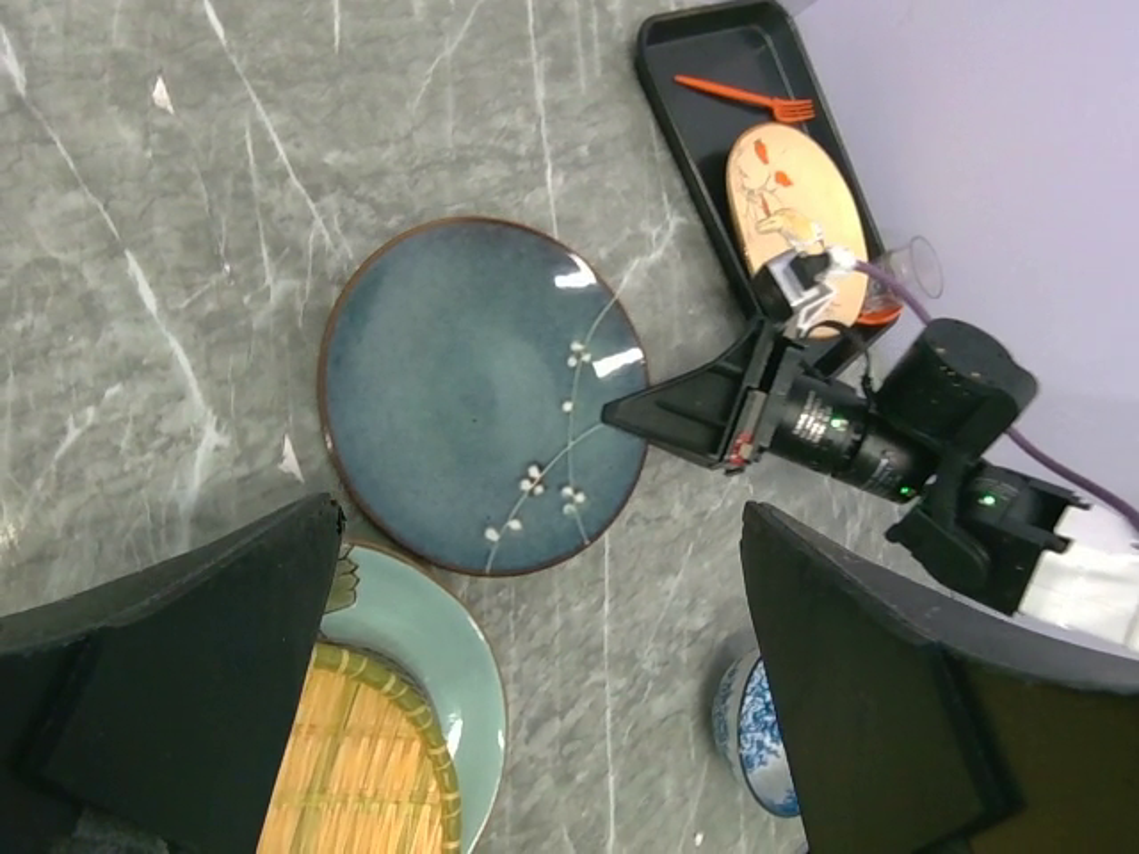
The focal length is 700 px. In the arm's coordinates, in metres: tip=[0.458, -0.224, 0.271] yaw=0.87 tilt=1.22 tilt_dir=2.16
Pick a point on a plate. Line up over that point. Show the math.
Plate: at (476, 351)
Spot straight below the gripper: (261, 562)
Offset right in the image: about 0.108 m
Offset up in the image: about 0.133 m
Image right, in the arm's axes = (cos(yaw), sin(yaw)) = (cos(0.87), sin(0.87)) = (0.645, 0.764)
Image up, in the arm's axes = (-sin(yaw), cos(yaw)) = (-0.764, 0.645)
Move = offset right * image right + offset up * image up = 0.108 * (0.645, 0.764) + 0.133 * (-0.764, 0.645) = (-0.032, 0.168) m
Target = tip + move = (0.458, -0.224) + (-0.032, 0.168) = (0.426, -0.056) m
Distance to move = sqrt((-0.032)^2 + 0.168^2) = 0.171 m
Lined up before moving (within 0.02 m)? 0.171 >= 0.02, so no
